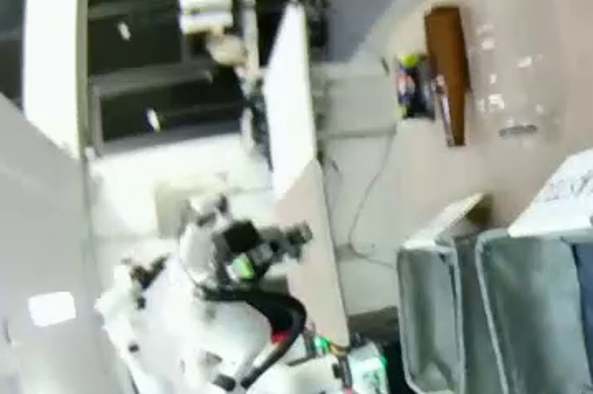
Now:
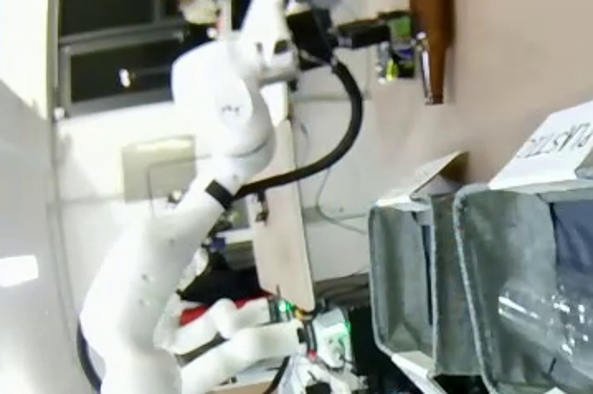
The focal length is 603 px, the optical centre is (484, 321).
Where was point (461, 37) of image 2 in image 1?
[478, 79]
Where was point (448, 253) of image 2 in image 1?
[473, 296]
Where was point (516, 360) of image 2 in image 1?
out of view
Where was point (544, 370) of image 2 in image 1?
out of view
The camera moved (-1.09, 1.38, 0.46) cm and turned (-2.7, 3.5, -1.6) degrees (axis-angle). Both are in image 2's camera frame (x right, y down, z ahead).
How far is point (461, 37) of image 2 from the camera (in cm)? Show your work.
Same point in image 1: (478, 79)
Lens distortion: too large to triangulate
Depth by eye ≈ 72.5 cm
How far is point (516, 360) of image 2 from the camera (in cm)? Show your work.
Same point in image 1: out of view, so can't triangulate
Depth by eye ≈ 63.1 cm
